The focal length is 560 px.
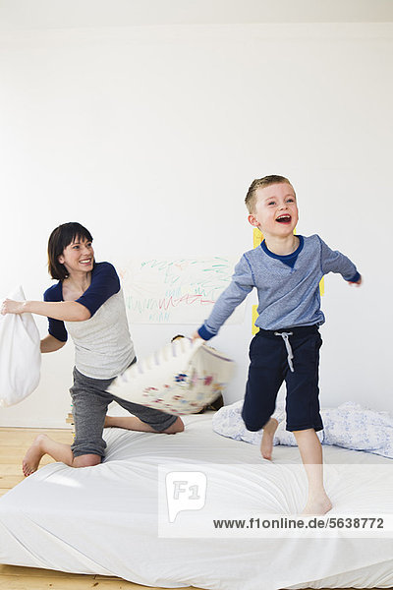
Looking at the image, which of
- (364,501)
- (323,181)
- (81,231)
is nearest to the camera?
(364,501)

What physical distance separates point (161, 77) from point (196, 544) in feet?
8.83

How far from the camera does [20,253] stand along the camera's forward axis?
134 inches

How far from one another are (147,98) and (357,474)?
2.44 m

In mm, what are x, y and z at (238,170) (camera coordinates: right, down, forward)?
(247, -736, 3295)

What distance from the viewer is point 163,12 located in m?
3.15

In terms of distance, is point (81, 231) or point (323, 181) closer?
point (81, 231)

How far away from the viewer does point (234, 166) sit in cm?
330

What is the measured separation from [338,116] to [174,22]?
43.6 inches

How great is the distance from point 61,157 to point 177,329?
4.13ft

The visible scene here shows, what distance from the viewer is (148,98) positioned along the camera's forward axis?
3.33 metres

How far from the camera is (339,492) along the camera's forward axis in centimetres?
173

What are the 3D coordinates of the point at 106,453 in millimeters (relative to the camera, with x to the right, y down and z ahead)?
(-343, 605, 2123)

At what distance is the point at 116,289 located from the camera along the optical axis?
6.98 ft

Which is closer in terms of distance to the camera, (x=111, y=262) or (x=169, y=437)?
(x=169, y=437)

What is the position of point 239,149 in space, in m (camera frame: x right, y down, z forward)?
(0.25, -0.86, 3.29)

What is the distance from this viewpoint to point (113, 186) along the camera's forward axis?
3.35 meters

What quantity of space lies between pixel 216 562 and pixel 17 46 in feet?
10.2

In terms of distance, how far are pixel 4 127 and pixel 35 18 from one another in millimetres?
651

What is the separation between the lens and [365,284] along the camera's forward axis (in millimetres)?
3266

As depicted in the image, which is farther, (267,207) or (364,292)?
(364,292)

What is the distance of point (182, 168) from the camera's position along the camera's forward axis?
3.32m

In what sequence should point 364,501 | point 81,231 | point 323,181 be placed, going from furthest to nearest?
point 323,181
point 81,231
point 364,501
